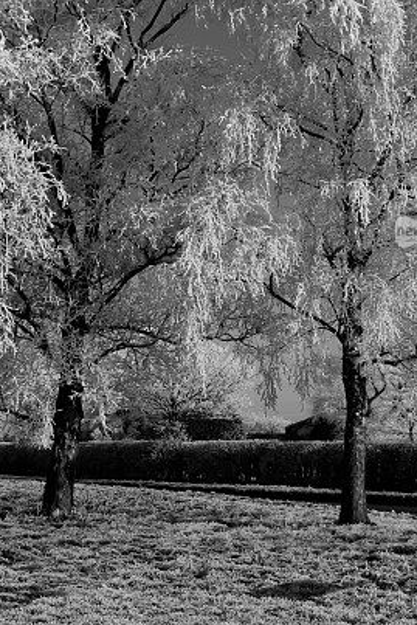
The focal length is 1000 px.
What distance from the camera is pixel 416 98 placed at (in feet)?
44.1

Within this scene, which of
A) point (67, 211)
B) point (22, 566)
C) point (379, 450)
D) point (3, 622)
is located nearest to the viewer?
point (3, 622)

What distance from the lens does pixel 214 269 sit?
1210 cm

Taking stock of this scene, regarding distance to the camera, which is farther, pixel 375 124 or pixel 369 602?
pixel 375 124

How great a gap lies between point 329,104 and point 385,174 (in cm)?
127

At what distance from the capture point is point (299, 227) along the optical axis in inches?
521

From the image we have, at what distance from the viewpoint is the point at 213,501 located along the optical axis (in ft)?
58.1

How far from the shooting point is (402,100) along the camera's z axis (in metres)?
13.4

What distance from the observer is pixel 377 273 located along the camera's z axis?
12974 millimetres

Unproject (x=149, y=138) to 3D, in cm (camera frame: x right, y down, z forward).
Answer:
(-80, -237, 1346)

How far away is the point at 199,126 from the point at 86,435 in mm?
27546

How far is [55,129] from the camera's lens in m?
13.7

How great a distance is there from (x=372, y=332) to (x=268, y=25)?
13.8 ft

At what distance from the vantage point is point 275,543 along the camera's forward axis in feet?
42.4

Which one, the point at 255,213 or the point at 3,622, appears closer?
the point at 3,622

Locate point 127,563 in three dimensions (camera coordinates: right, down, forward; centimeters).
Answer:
(-92, 287, 1177)

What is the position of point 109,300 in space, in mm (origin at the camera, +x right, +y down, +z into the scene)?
(-1431, -187, 14466)

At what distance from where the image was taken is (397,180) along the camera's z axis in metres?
13.3

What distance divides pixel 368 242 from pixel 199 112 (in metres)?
2.90

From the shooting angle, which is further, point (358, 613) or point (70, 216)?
point (70, 216)

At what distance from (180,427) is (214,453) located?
3.11m

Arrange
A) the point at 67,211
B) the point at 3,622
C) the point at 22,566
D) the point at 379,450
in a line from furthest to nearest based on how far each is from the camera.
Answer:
the point at 379,450 > the point at 67,211 > the point at 22,566 > the point at 3,622

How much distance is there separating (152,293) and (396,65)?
455cm
